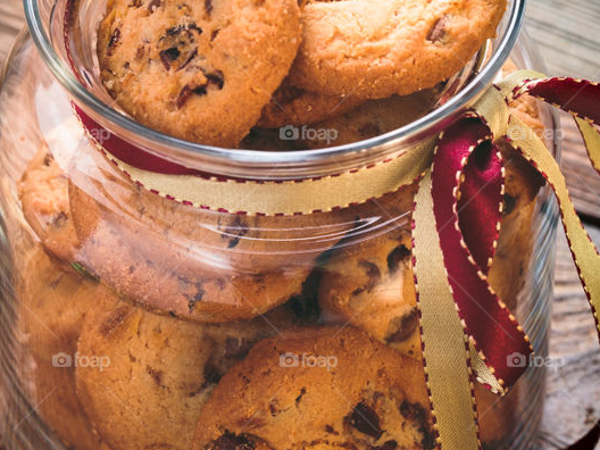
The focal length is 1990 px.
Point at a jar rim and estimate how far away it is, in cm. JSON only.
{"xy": [276, 159], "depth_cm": 42.6}
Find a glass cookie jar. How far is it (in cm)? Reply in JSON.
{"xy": [238, 285], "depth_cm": 45.3}
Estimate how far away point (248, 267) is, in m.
0.455
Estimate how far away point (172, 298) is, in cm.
45.8
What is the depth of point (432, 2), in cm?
45.3
